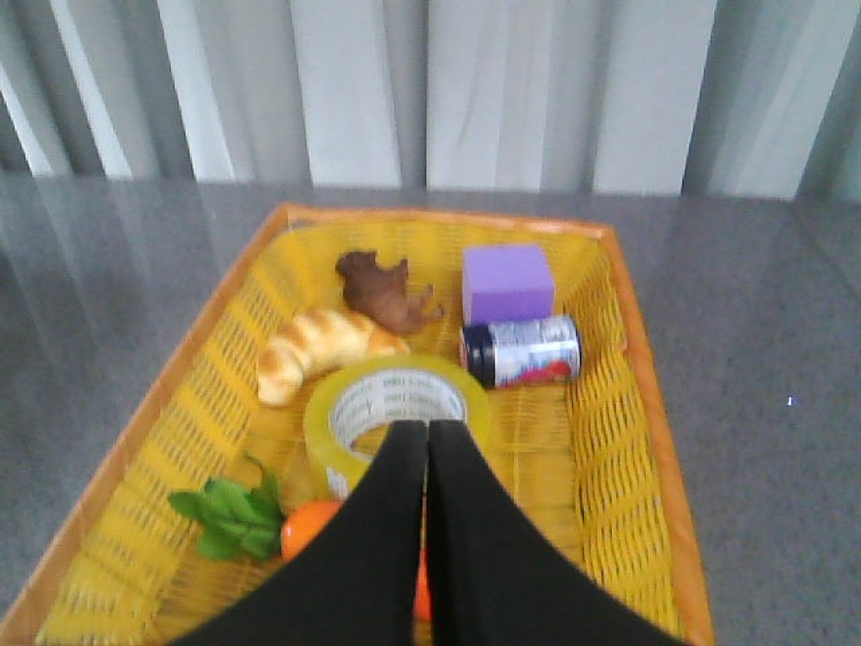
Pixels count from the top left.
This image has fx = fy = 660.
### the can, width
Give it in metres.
Around 0.041 m

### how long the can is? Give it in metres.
Around 0.081 m

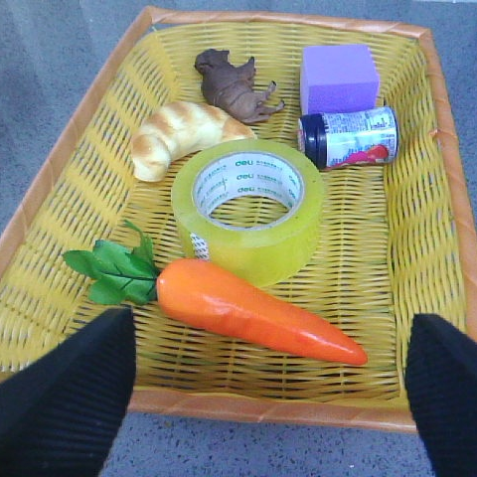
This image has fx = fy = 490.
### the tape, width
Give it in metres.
Around 0.112 m

